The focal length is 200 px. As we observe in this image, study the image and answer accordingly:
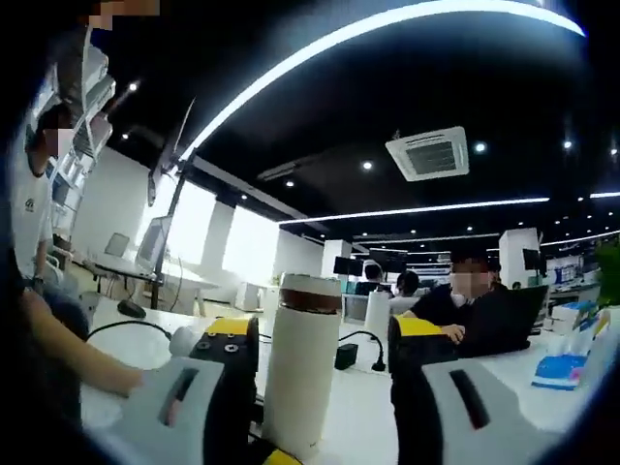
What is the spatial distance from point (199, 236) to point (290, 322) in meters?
4.69

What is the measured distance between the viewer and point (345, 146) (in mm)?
2904

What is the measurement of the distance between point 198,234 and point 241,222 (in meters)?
1.30

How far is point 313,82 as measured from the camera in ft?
6.25

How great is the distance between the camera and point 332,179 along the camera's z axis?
3.85 m

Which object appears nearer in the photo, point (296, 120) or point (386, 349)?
point (386, 349)

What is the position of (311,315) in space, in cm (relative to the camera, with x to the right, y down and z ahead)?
(-0.8, 7.2, 15.4)

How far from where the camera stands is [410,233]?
559.3cm

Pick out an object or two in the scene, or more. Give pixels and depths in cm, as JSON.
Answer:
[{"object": "brownish lid", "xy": [310, 287], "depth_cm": 16.2}, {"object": "cup", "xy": [303, 363], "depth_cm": 14.0}]

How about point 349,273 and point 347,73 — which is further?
point 349,273

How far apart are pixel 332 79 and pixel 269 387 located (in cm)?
242.7

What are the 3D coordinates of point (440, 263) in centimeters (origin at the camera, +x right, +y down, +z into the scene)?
(353.2, 112.0, 529.2)

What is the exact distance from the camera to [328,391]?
0.15 metres

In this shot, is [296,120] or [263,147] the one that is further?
[263,147]

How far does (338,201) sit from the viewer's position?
4.68 meters

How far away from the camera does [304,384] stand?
134mm

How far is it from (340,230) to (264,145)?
3.81m

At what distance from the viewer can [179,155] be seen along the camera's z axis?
2947 millimetres
